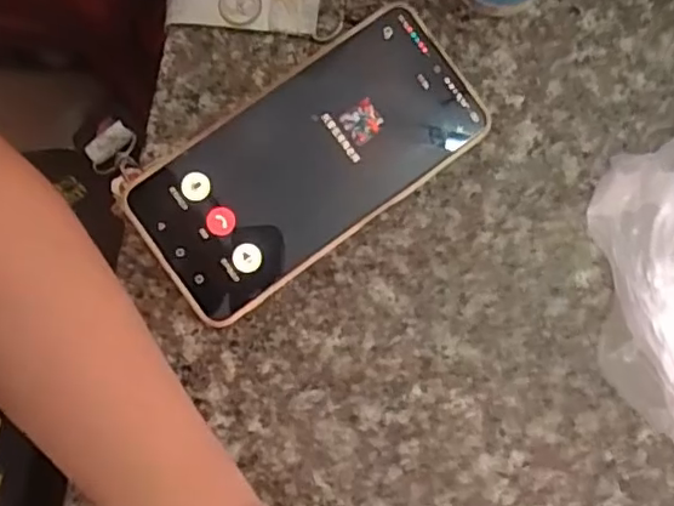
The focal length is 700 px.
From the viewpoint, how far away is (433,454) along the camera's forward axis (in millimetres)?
325

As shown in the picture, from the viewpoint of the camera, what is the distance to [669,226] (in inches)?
5.89

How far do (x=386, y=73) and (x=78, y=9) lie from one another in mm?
313

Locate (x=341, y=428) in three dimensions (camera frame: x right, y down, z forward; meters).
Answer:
(0.002, 0.079, 0.325)

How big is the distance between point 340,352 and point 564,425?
10.6 cm

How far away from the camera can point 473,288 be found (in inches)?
13.08

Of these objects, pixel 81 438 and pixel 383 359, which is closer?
pixel 81 438

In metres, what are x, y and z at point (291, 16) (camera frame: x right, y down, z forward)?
(-0.023, -0.118, 0.338)

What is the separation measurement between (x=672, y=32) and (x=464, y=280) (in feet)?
0.537

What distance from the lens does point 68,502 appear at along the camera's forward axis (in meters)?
0.319

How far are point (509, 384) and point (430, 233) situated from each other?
0.253 ft

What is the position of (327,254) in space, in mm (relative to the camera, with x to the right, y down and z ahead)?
(-4, 0, 329)

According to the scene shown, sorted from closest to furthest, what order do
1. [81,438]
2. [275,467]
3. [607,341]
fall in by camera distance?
[607,341] < [81,438] < [275,467]

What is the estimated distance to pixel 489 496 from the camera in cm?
32.4

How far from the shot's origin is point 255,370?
1.071ft

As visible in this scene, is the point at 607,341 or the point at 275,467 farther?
the point at 275,467

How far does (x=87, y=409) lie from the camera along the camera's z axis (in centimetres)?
27.3

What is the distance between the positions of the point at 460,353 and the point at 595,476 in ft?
0.261

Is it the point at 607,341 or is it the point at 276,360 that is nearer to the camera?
the point at 607,341

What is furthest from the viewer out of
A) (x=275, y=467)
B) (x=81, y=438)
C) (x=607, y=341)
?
(x=275, y=467)

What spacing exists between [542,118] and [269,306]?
6.36 inches

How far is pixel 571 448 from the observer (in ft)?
1.072

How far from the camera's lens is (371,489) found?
12.73 inches
